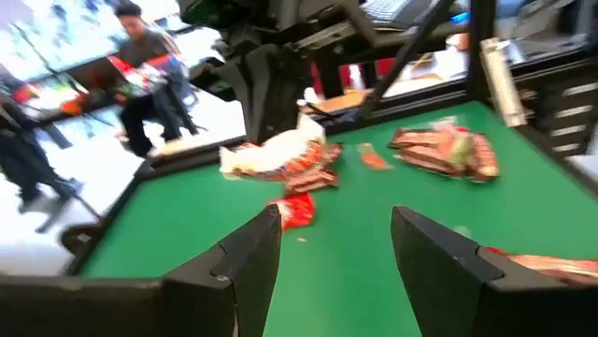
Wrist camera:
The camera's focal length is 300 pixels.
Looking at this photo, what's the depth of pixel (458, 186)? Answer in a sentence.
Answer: Relative to the camera, pixel (458, 186) sits at a depth of 0.407 m.
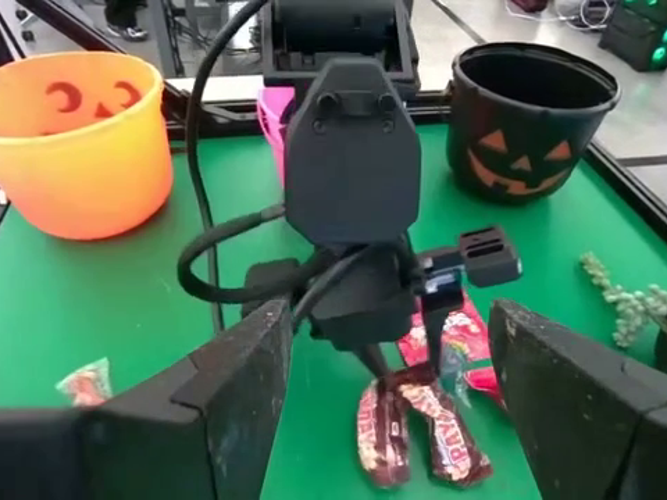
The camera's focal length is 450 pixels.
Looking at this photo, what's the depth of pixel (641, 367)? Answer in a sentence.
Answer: Relative to the camera, pixel (641, 367) sits at a depth of 0.070 m.
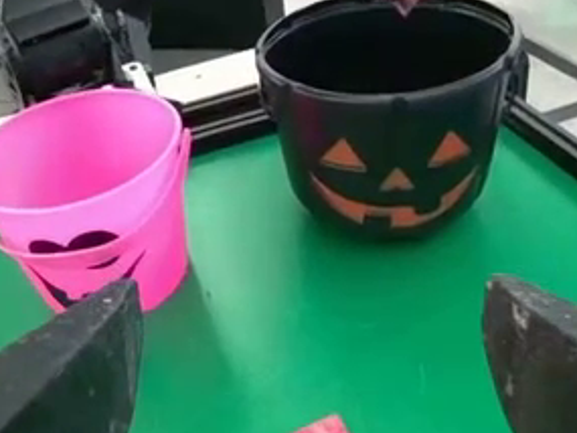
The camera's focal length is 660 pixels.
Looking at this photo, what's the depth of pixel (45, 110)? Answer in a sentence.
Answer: Relative to the camera, pixel (45, 110) sits at a depth of 0.463 m.
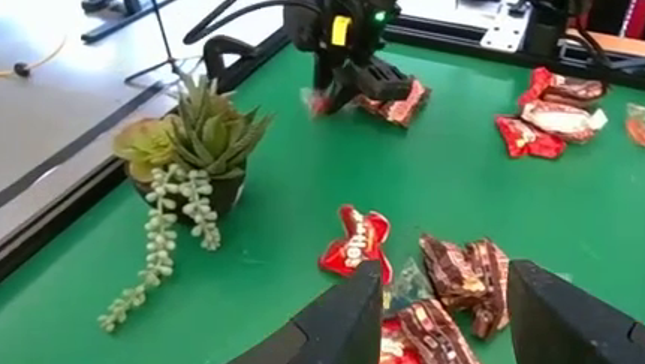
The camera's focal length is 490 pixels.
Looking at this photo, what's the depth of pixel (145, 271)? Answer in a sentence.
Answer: Relative to the camera, pixel (145, 271) sits at a depth of 0.410 m.
